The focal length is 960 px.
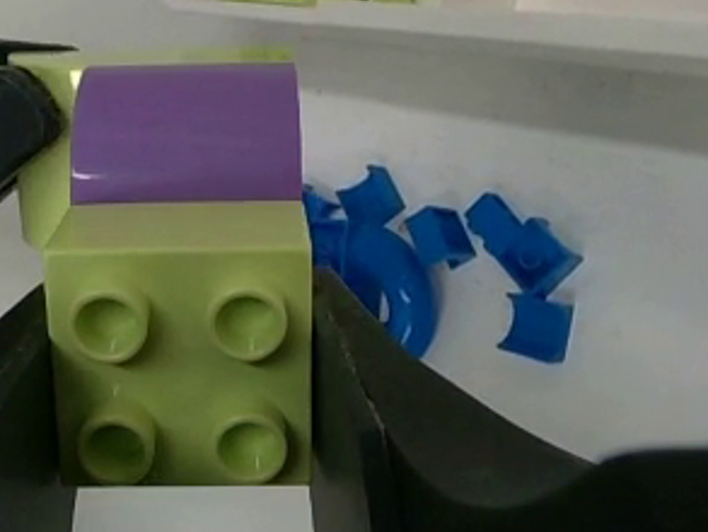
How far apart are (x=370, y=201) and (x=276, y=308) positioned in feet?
0.629

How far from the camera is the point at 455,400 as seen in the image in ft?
0.312

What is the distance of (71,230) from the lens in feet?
0.383

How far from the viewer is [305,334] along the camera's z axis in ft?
0.383

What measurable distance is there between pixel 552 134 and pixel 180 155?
16.8 cm

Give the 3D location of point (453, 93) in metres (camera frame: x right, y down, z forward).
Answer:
(0.030, -0.053, 0.294)

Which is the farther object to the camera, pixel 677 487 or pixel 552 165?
pixel 552 165

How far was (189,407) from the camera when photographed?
11.8 cm

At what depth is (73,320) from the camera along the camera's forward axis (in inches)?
4.36

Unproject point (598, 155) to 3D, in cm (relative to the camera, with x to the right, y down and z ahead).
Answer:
(6.5, -3.0, 26.6)

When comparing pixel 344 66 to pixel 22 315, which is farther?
pixel 344 66

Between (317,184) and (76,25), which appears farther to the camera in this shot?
(76,25)

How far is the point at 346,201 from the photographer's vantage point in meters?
0.308

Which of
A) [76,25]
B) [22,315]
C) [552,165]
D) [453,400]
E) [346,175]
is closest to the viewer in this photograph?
[453,400]

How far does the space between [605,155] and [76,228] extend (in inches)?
7.10

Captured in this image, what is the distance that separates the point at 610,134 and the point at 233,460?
0.578ft

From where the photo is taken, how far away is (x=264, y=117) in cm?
13.0

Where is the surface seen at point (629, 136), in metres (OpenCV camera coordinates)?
(0.072, -0.035, 0.261)

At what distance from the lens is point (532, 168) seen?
27.7cm

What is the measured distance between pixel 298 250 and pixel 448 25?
0.409 feet

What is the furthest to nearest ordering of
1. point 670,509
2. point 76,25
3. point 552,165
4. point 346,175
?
point 76,25 → point 346,175 → point 552,165 → point 670,509

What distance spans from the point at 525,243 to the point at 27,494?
191mm

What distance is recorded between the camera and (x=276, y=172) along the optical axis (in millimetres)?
128
